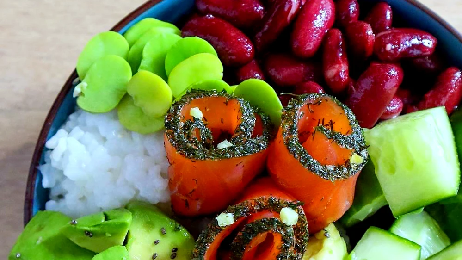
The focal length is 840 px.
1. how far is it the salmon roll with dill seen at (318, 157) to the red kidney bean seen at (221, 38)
The distance of the salmon roll with dill seen at (318, 157) from the red kidney bean seen at (221, 38) is about 49 millimetres.
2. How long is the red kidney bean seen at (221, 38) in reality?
At its longest, the red kidney bean seen at (221, 38) measures roughly 22 millimetres.
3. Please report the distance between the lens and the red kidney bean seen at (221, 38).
From the viewpoint of this photo, the red kidney bean seen at (221, 38) is 241 millimetres away.
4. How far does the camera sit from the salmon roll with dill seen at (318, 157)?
The salmon roll with dill seen at (318, 157) lies at roughly 220 millimetres from the camera.
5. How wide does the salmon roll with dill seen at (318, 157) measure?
A grasp on the salmon roll with dill seen at (318, 157) requires a jaw opening of about 26 millimetres.
